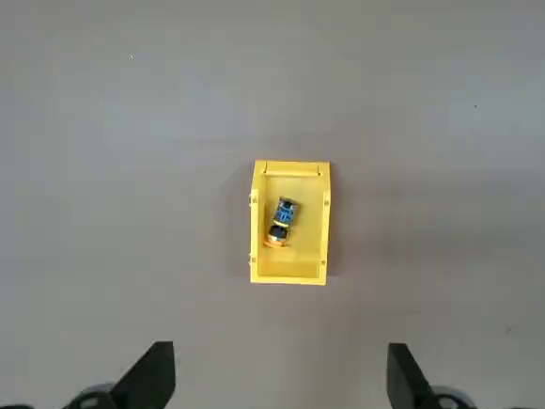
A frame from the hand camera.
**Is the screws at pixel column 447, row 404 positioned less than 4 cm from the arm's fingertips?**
no

